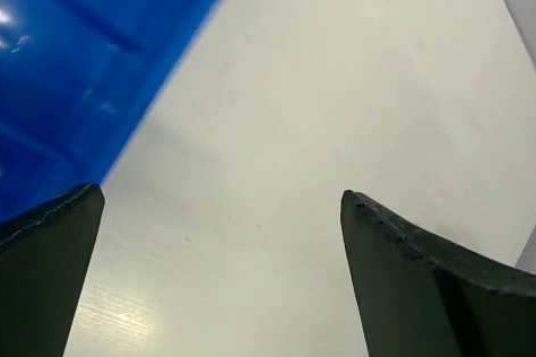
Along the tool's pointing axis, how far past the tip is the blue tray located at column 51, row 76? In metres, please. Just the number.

0.143

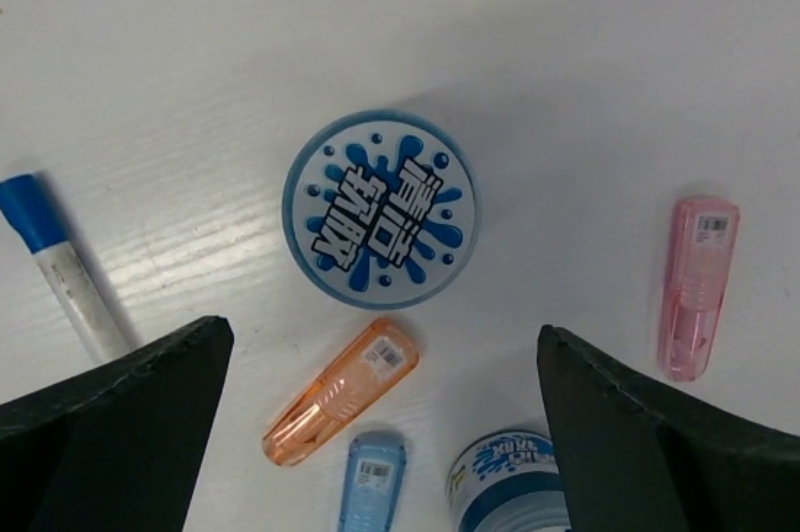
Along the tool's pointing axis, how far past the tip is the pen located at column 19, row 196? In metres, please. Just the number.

0.085

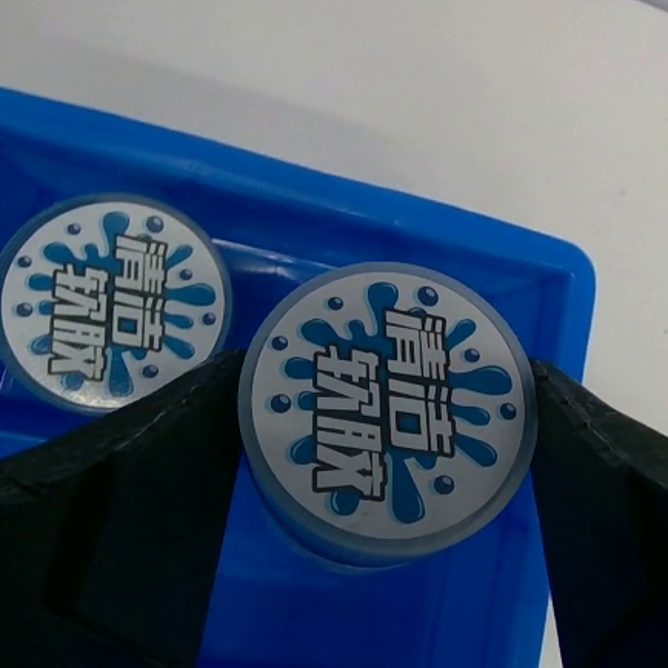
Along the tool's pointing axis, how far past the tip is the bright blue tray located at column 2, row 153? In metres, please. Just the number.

0.059

